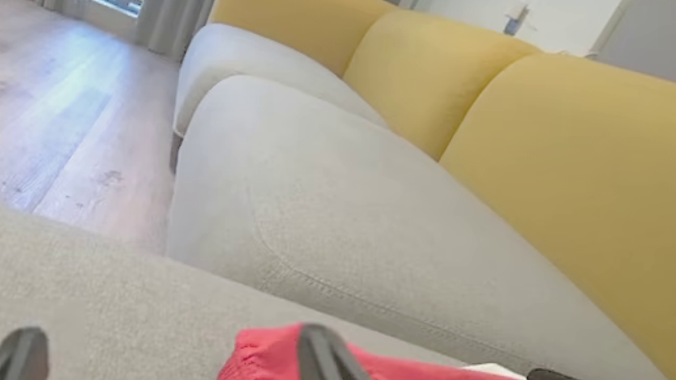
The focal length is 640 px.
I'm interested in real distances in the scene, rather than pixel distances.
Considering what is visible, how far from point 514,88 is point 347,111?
14.49 inches

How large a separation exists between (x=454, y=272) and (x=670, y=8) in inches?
52.03

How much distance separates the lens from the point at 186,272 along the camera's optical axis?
0.411 meters

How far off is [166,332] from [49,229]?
0.416 feet

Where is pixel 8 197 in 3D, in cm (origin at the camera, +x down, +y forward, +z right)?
(0.4, 117.9, -64.4)

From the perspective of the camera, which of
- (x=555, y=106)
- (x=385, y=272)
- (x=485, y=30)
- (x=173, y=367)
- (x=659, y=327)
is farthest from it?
(x=485, y=30)

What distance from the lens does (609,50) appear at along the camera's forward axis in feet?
6.361

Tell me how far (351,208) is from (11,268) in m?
0.526

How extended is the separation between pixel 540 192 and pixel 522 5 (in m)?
1.315

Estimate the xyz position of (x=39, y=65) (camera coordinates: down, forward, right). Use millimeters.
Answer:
(-456, 2183, -1039)

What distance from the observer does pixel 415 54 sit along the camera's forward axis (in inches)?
86.78

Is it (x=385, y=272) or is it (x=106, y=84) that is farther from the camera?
(x=106, y=84)

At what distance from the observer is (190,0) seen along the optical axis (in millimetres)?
3550

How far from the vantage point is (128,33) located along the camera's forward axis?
3565 millimetres

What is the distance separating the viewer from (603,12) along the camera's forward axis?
2026 millimetres

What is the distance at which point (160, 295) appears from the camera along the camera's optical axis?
350 mm

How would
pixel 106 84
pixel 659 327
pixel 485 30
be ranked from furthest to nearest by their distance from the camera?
1. pixel 106 84
2. pixel 485 30
3. pixel 659 327

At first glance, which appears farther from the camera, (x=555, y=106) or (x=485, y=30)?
(x=485, y=30)

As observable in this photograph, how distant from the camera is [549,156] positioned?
54.19 inches

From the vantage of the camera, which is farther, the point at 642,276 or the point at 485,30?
the point at 485,30

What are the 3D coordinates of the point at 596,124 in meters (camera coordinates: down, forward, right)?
(-0.106, 1.303, 0.441)

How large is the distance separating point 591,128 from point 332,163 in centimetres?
57.0

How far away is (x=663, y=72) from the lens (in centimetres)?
171.4
